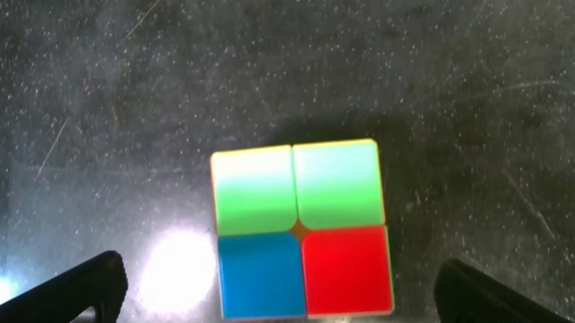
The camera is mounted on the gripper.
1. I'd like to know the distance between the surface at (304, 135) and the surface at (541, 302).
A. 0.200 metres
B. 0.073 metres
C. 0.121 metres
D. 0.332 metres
C
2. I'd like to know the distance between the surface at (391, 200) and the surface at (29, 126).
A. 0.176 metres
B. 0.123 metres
A
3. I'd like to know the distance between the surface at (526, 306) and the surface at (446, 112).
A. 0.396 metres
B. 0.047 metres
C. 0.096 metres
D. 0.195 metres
C
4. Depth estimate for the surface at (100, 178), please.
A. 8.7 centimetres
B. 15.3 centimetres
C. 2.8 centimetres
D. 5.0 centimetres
B
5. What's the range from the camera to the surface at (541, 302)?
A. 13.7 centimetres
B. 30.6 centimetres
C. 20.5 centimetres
A
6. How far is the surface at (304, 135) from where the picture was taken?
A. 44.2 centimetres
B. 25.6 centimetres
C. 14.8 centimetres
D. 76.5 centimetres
C
